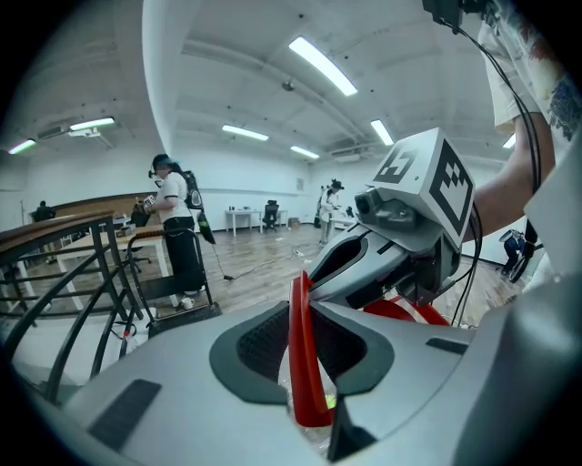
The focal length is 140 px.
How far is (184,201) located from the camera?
1.168 meters

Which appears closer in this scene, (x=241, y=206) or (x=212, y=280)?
(x=212, y=280)

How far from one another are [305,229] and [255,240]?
2.367 m

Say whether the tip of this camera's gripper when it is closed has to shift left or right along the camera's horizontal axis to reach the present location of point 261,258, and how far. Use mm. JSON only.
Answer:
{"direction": "left", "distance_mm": 663}

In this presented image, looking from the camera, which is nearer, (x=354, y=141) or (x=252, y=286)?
(x=252, y=286)

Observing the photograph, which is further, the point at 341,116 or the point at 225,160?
the point at 225,160

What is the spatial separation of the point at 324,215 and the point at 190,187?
7.763 feet

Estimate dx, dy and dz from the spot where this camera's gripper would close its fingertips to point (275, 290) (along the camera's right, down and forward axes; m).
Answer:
(-0.270, 0.633, 1.467)

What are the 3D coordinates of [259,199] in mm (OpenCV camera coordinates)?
(-1435, -1305, 5128)

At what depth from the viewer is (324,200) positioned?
2803mm

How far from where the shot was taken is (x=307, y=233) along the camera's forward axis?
4859mm

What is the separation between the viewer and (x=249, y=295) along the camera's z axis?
1.453m

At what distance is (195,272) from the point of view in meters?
0.858

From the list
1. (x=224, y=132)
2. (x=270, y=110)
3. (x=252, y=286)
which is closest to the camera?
(x=252, y=286)

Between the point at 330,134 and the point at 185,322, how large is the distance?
5385 millimetres

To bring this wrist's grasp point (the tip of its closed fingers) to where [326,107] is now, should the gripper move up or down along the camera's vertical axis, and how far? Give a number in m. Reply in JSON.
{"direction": "up", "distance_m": 3.121}

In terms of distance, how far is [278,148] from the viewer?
478.0cm

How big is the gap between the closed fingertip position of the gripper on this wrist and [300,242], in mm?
3558

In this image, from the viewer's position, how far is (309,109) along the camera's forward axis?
2785 mm

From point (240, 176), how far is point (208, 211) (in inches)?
63.53

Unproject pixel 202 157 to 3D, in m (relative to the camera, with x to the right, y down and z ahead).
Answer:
(-2.883, -2.312, 3.421)

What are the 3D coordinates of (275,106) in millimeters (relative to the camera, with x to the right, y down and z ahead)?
(-538, -3115, 2668)

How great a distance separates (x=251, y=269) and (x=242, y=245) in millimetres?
1333

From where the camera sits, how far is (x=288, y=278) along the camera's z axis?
1.894 meters

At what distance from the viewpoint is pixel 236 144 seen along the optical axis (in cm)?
397.2

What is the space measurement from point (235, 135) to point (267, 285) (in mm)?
4381

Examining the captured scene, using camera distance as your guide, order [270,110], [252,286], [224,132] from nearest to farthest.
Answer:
[252,286]
[270,110]
[224,132]
